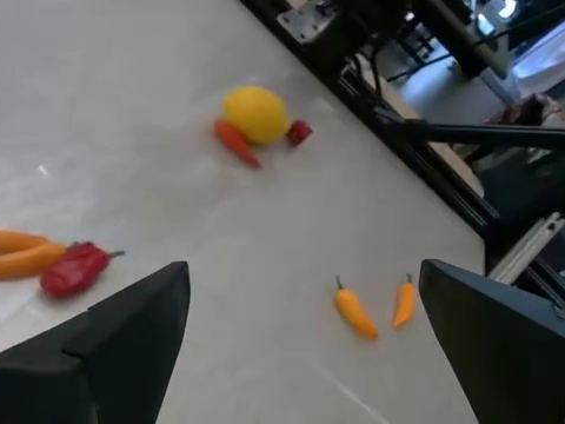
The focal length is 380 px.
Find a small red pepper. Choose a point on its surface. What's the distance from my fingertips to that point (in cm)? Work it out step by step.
Where the fingertips would meet: at (303, 282), depth ≈ 11.0 cm
Small red pepper: at (73, 265), depth ≈ 21.4 cm
Forward = object depth − fingertip depth = 21.4 − 11.0 = 10.4 cm
Right of the fingertips ≈ -12.0 cm
Down from the fingertips ≈ 0.9 cm
Distance = √(forward² + right² + down²) = √(10.4² + (-12.0)² + 0.9²) = 15.9 cm
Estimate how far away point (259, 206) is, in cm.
34.6
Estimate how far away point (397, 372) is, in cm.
33.8
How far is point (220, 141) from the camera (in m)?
0.359
